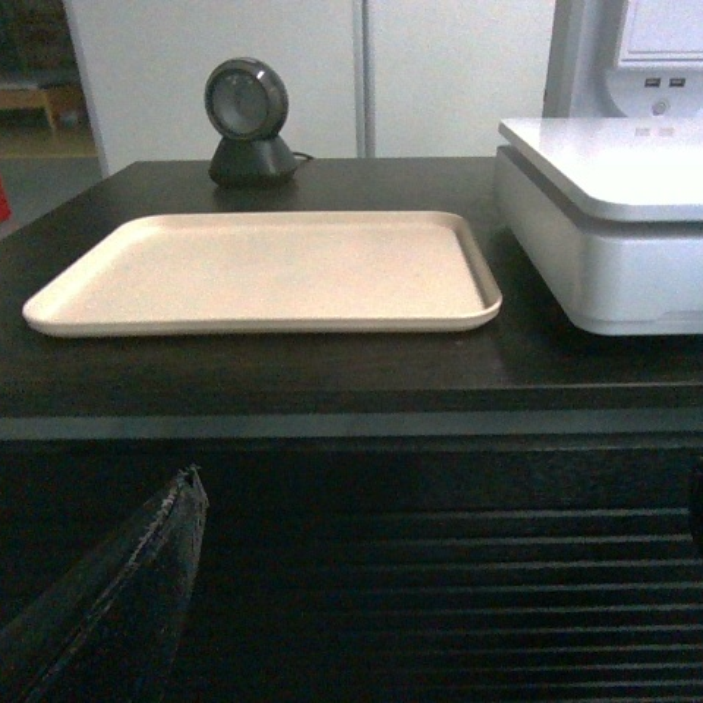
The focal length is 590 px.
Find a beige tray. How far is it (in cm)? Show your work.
Location: (267, 273)
Opposite edges: (55, 276), (489, 270)
Apparent span = sqrt((489 - 55)**2 + (276 - 270)**2) = 434 px
Actual span ~ 30.5 cm
Depth = focal length * actual span / apparent span = 590 * 30.5 / 434 = 41.5 cm
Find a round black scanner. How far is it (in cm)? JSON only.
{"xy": [246, 122], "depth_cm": 65.9}
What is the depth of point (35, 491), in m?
0.327
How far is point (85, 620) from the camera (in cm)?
6.8
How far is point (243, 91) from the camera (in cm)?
64.3
